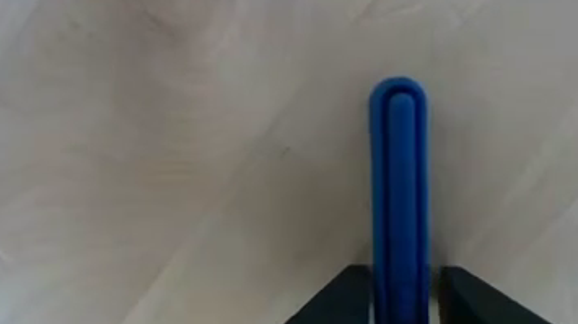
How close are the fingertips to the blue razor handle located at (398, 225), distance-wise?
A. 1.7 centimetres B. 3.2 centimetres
A

